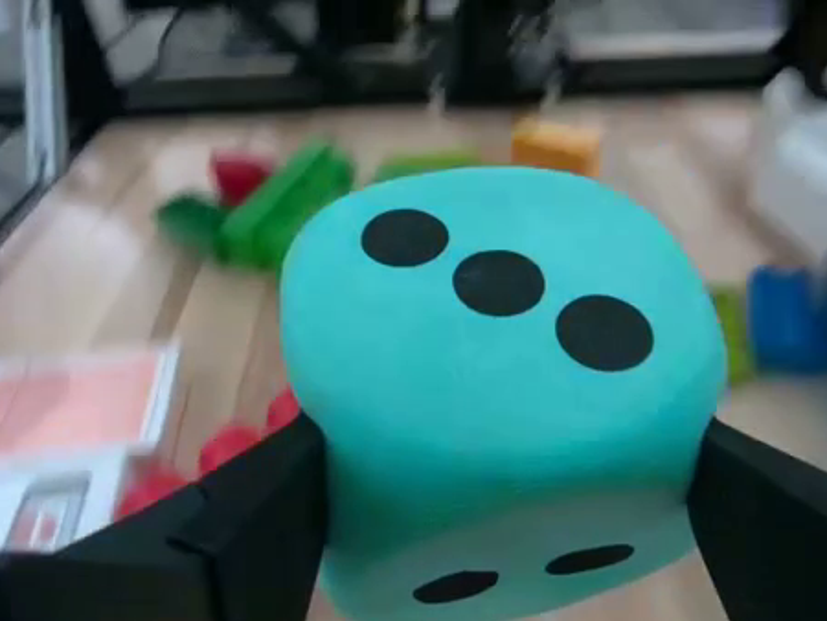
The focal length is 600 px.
Question: depth of the cyan die located at <502, 331>
[A] 9.5 cm
[B] 2.3 cm
[C] 4.6 cm
[D] 1.1 cm
Answer: [A]

Question: The cyan die located at <502, 331> — how wide is it in reality?
[A] 6.8 cm
[B] 3.8 cm
[C] 1.2 cm
[D] 2.2 cm
Answer: [A]

